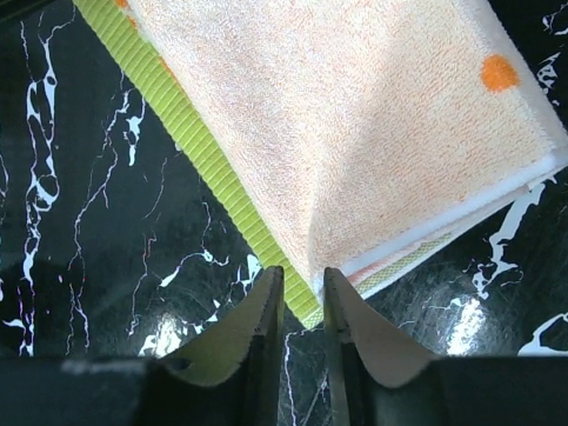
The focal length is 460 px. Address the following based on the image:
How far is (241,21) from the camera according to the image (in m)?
0.18

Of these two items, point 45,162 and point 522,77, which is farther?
point 45,162

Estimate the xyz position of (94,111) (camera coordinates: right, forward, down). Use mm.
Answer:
(-104, 258, -56)

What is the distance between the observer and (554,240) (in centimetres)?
16.3

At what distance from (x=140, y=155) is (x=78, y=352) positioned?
0.14 m

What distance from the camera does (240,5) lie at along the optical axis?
6.90 inches

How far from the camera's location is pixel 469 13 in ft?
0.45

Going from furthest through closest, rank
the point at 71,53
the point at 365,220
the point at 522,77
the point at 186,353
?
the point at 71,53 → the point at 365,220 → the point at 522,77 → the point at 186,353

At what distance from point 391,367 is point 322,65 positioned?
122 millimetres

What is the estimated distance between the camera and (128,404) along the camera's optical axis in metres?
0.04

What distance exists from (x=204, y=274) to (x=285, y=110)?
0.351 feet

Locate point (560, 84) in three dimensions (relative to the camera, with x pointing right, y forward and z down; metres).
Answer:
(0.096, 0.154, -0.045)

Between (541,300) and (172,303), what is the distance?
182mm

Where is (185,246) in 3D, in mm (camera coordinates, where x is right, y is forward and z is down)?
(-52, 245, 18)

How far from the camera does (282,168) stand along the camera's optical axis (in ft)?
0.58

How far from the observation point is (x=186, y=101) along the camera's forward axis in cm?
21.7

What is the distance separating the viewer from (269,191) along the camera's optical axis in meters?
0.18

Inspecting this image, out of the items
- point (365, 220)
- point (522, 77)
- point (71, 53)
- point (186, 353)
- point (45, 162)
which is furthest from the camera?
point (45, 162)

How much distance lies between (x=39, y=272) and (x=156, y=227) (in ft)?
0.36

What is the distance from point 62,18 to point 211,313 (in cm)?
18.0

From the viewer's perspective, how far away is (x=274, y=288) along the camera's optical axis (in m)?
0.13

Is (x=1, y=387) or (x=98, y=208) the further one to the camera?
(x=98, y=208)

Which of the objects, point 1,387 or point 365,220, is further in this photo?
point 365,220
